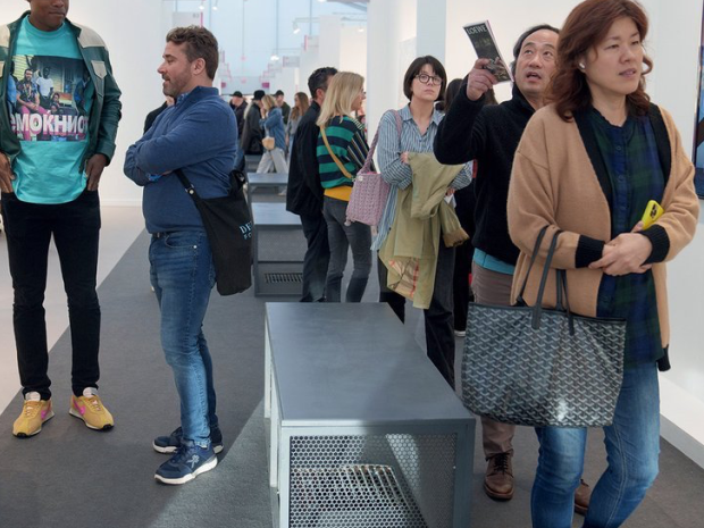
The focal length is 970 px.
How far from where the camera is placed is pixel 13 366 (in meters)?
4.94

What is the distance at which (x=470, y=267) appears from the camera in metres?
5.08

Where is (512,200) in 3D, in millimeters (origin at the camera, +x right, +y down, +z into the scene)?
(369, -147, 2280)

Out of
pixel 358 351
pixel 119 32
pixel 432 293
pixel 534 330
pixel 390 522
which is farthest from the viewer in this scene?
pixel 119 32

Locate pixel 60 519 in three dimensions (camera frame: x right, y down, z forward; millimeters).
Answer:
(-940, 826, 3077)

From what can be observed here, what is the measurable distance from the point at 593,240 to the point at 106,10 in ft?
40.4

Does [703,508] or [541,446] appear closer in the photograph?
[541,446]

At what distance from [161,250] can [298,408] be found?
37.3 inches

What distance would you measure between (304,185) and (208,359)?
188 cm

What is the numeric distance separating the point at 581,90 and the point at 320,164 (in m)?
2.93

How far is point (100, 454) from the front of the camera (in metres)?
3.68

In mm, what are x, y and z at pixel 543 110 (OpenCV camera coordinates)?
(437, -352, 2273)

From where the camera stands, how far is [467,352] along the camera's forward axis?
2276 millimetres

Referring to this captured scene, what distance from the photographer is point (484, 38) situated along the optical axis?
2.86m

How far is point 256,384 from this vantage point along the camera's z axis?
15.6 feet

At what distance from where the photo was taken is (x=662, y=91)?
4.70 meters

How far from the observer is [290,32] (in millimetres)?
36864

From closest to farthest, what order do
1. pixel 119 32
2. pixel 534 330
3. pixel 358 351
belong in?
1. pixel 534 330
2. pixel 358 351
3. pixel 119 32

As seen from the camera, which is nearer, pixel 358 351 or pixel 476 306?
pixel 476 306

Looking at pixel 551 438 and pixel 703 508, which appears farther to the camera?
pixel 703 508

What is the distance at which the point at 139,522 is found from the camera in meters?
3.08

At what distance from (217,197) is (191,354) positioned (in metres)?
0.56

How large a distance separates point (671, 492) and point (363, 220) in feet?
5.57
